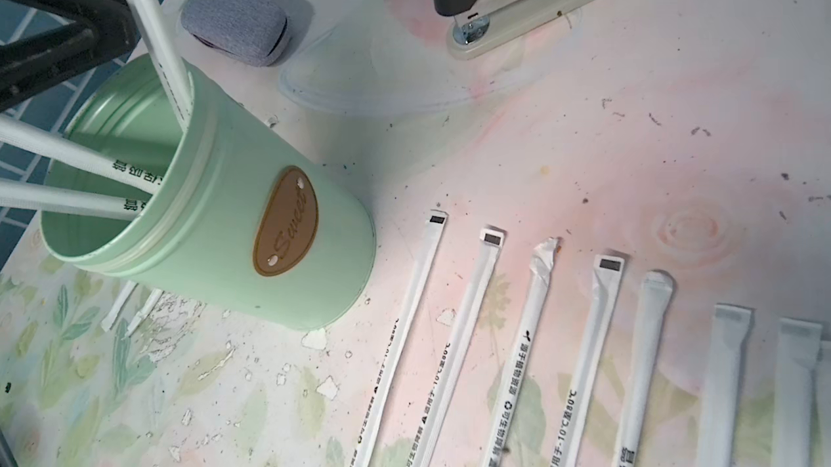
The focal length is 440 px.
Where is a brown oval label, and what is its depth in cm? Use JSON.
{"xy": [288, 225], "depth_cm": 23.7}
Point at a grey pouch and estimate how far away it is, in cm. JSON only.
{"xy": [231, 18], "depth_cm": 44.1}
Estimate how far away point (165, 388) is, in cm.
36.5
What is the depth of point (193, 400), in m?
0.348
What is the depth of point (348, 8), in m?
0.424
